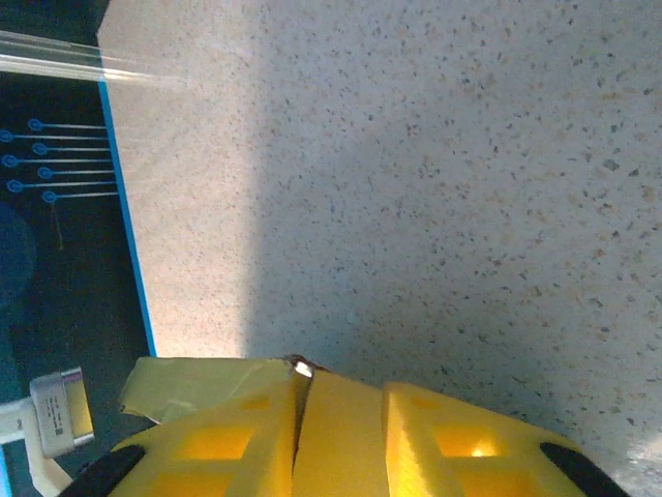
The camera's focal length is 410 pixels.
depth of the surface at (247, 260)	0.36 m.
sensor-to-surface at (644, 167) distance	0.14 m.
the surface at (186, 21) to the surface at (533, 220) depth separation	0.21 m.
